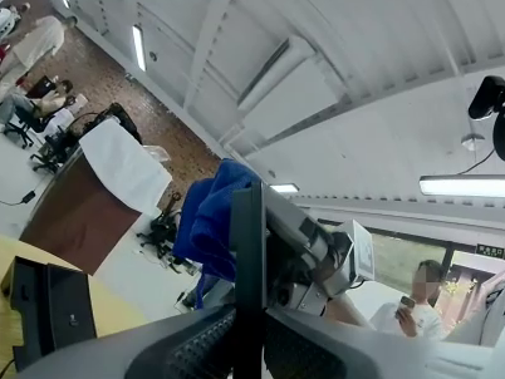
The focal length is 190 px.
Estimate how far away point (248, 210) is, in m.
0.11
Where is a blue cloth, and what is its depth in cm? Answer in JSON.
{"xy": [202, 235], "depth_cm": 13.3}
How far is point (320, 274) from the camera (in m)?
0.18
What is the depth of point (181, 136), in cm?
392.2
